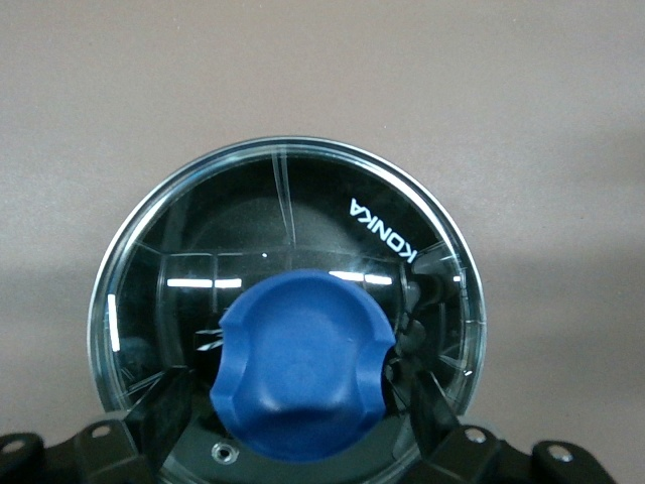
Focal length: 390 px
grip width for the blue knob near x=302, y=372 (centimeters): 5.2
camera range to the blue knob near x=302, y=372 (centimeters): 12.5
